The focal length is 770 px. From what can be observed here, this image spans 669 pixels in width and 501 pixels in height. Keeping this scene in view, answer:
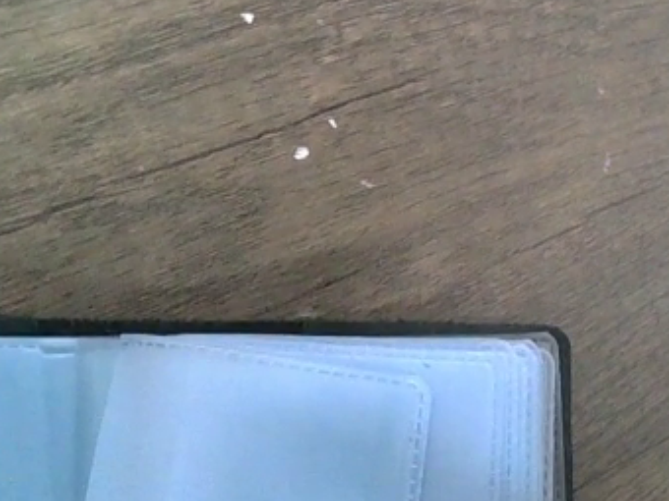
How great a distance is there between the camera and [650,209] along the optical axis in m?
0.173

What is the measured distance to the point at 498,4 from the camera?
6.70 inches

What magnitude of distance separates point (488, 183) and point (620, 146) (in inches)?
1.44

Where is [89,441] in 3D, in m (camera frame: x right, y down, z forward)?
(-0.037, 0.030, 0.123)

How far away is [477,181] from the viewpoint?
0.529 ft

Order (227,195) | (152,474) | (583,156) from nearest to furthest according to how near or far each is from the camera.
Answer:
(152,474)
(227,195)
(583,156)

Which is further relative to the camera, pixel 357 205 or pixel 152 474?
pixel 357 205

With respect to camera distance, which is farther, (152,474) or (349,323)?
(349,323)

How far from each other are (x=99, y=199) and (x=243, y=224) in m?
0.024

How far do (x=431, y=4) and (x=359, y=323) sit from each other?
0.069 metres

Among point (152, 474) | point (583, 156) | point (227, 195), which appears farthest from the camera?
point (583, 156)

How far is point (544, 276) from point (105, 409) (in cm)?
9.1

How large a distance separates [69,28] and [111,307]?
0.049 meters

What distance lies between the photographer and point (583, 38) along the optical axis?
17.5cm

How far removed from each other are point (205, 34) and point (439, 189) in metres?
0.053

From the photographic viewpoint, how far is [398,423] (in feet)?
0.403

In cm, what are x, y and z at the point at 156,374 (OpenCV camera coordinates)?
(-2.8, 2.0, 12.6)

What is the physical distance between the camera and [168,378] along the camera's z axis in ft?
0.413

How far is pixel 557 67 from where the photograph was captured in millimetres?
172

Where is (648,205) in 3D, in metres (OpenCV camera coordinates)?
(0.073, -0.011, 0.173)

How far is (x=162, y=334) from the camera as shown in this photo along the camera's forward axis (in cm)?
13.9

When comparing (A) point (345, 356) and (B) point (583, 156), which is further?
(B) point (583, 156)

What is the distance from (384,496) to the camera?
11.9 cm
